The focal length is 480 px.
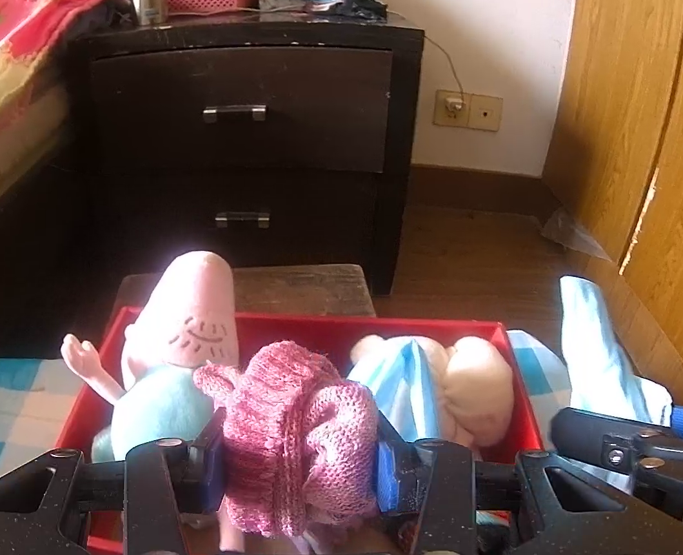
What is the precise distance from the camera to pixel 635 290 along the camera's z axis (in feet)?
2.568

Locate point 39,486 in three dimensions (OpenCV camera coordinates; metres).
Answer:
(-0.058, 0.040, 0.073)

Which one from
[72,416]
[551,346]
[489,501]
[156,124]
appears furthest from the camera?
[551,346]

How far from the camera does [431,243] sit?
3.488 ft

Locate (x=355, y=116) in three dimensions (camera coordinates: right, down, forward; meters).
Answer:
(0.023, -0.237, 0.685)

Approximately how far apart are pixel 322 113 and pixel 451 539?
26.70 inches

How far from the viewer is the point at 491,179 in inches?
46.44

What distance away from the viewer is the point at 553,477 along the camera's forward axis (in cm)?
8.6

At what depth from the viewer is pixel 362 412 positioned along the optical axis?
0.117 m

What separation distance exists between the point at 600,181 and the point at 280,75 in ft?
2.245

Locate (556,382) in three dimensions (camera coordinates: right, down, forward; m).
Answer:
(0.186, 0.087, 0.380)

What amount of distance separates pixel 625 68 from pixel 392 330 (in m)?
0.814

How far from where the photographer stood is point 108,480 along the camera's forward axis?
8.1 centimetres

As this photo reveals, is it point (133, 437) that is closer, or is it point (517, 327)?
point (133, 437)

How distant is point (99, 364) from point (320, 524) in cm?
16.9

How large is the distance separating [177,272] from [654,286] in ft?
2.598

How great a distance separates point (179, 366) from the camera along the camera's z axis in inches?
9.73

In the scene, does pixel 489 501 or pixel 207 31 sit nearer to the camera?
pixel 489 501

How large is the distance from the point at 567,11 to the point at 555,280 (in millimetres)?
646

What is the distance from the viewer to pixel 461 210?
1.210 m

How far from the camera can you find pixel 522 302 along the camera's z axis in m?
0.918

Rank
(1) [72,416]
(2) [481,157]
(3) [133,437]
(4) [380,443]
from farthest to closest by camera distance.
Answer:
(2) [481,157]
(1) [72,416]
(3) [133,437]
(4) [380,443]

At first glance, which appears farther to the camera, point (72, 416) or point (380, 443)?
point (72, 416)
